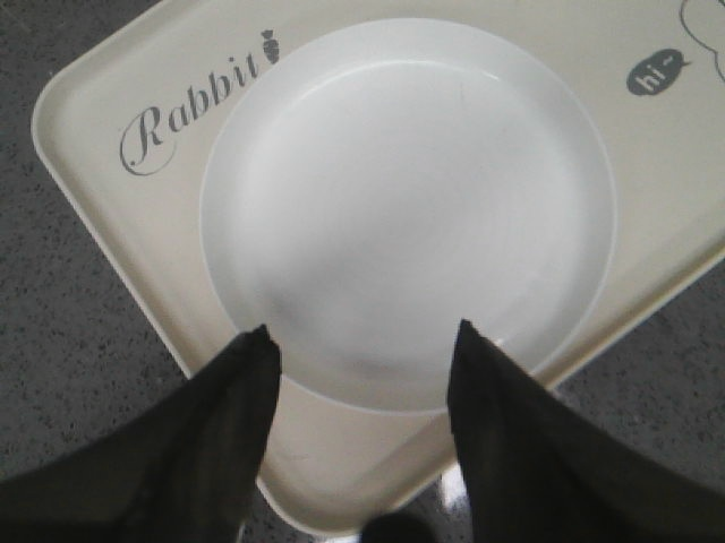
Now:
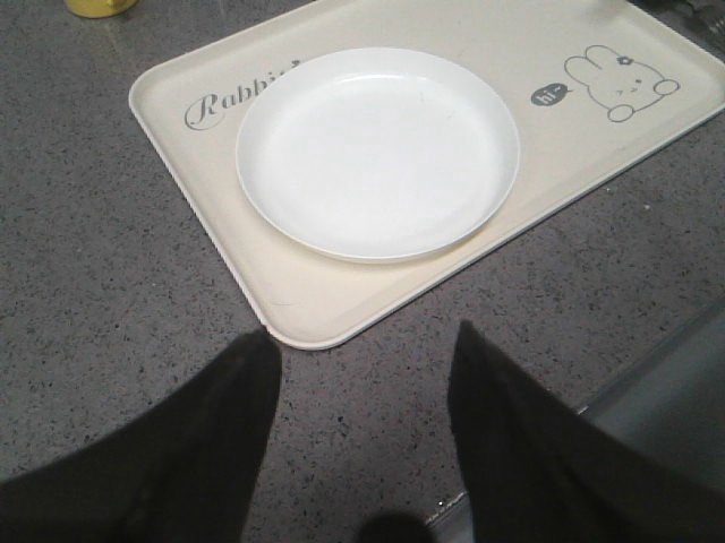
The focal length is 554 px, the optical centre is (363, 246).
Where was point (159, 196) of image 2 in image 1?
[108, 291]
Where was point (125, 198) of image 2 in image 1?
[64, 297]
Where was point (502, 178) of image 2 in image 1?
[584, 243]
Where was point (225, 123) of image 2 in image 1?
[180, 160]
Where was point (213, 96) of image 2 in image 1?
[154, 111]
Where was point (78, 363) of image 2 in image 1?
out of view
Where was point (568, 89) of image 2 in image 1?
[684, 61]
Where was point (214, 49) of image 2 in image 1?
[142, 25]
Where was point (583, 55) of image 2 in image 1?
out of view
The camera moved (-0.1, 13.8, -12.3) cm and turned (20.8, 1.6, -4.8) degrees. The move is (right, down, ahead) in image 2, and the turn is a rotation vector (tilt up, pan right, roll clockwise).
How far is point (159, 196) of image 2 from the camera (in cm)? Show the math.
In image 1: (108, 291)
Lens distortion: small
Corrected for the turn = (108, 291) rotated by (-20.8, -1.6, 4.8) degrees = (51, 486)
Disparity in y = 486 - 196 = 290 px
Pixels from centre = 486 - 246 = 240 px
Depth = (focal length · move down - pixels from centre · move ahead) / disparity = (554 · 13.8 - 240 · (-12.3)) / 290 = (7645.2 - (-2952)) / 290 = 10597.2 / 290 = 36.5 cm
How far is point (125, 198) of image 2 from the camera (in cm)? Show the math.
In image 1: (64, 297)
Lens distortion: small
Corrected for the turn = (64, 297) rotated by (-20.8, -1.6, 4.8) degrees = (0, 489)
Disparity in y = 489 - 198 = 291 px
Pixels from centre = 489 - 246 = 243 px
Depth = (focal length · move down - pixels from centre · move ahead) / disparity = (554 · 13.8 - 243 · (-12.3)) / 291 = (7645.2 - (-2988.9)) / 291 = 10634.1 / 291 = 36.5 cm
